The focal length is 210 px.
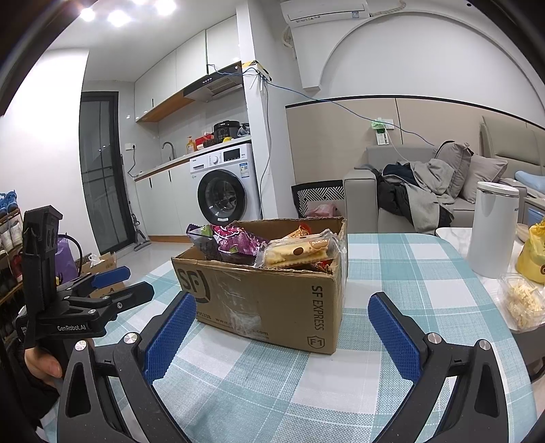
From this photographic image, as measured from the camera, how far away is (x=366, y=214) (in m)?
1.463

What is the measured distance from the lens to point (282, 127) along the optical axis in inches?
90.12

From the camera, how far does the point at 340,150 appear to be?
2338mm

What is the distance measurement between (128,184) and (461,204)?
3.810 meters

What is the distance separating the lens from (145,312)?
307mm

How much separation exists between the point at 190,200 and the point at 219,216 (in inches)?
17.61

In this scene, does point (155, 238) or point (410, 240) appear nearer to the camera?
point (410, 240)

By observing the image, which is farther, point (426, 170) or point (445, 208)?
point (426, 170)

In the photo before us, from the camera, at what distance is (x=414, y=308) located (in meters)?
0.251

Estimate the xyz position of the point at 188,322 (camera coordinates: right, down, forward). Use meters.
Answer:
(-0.047, 0.043, 0.091)

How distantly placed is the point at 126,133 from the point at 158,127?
25.34 inches

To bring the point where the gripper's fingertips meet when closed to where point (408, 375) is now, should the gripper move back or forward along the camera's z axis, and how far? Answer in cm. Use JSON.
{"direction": "back", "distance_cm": 7.3}

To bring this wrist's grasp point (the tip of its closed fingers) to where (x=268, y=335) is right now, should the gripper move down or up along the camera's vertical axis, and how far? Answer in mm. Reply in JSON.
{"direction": "down", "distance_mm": 85}

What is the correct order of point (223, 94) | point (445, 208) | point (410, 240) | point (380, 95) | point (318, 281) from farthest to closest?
point (223, 94) > point (380, 95) > point (445, 208) > point (410, 240) > point (318, 281)

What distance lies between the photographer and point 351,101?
6.707ft

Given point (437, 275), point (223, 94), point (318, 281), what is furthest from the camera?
point (223, 94)

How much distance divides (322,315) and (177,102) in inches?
129.10

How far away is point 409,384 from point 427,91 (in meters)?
2.897

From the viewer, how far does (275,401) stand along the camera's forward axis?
0.532 ft

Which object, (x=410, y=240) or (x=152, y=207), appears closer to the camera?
(x=410, y=240)

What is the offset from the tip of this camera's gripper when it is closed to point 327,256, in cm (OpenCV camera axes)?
(4.2, -1.8, 6.7)

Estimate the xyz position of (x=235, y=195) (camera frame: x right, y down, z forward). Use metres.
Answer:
(-0.457, -0.395, 1.967)

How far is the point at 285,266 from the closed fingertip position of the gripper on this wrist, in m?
0.076

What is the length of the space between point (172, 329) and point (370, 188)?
150.6 centimetres

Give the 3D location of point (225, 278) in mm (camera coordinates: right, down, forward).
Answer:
(-64, 48, 226)

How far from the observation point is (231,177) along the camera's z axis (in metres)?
1.804

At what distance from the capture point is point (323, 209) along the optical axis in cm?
238.2
